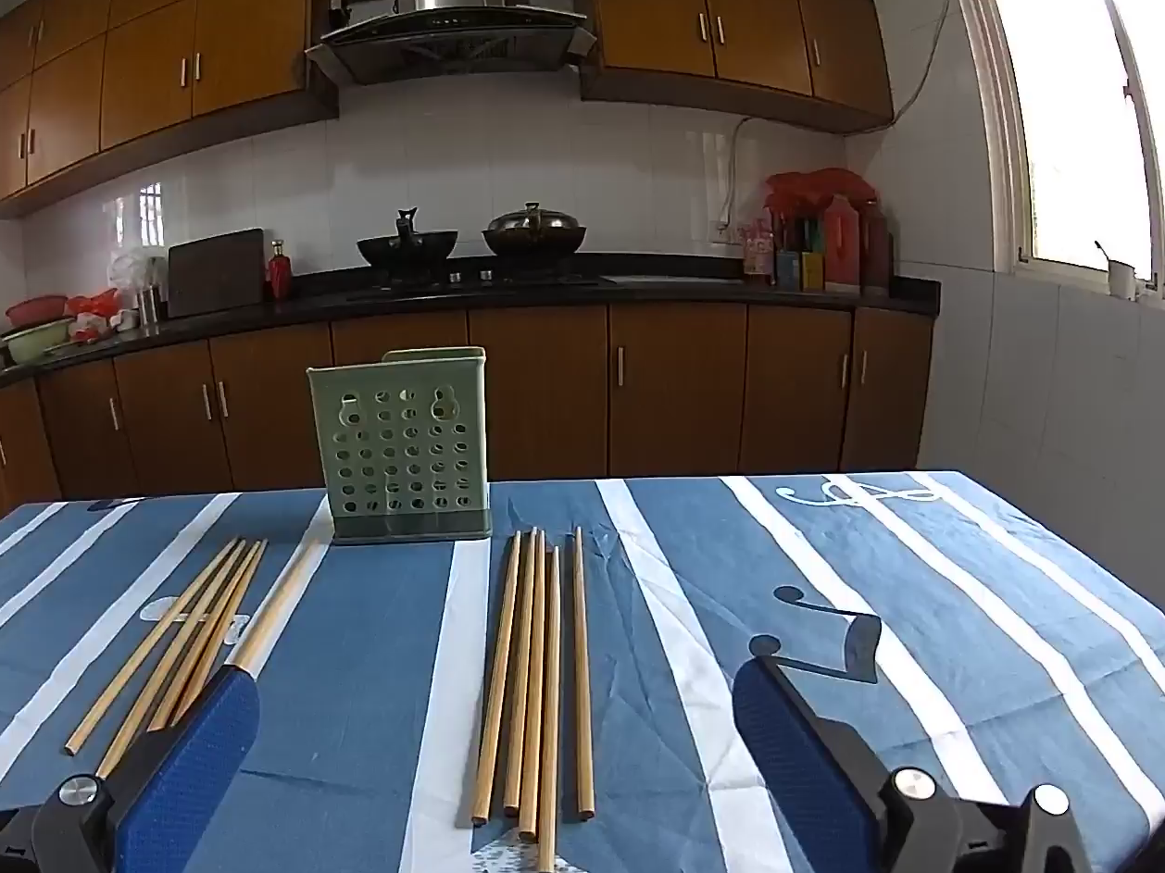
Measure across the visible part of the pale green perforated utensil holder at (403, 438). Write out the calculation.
Real size ≈ 12.8 cm
Opposite edges: (320, 448), (485, 442)
Size in the image = √((485 − 320)² + (448 − 442)²) = 165 px
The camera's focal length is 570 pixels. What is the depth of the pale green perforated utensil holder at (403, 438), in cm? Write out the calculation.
Depth = focal length × real size / size in the image = 570 × 12.8 / 165 = 44.2 cm
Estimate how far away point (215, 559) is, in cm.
43.4
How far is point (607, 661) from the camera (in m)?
0.315
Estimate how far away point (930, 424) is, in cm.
156.0
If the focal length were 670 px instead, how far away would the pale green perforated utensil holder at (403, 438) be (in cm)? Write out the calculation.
Depth = focal length × real size / size in the image = 670 × 12.8 / 165 = 52.0 cm
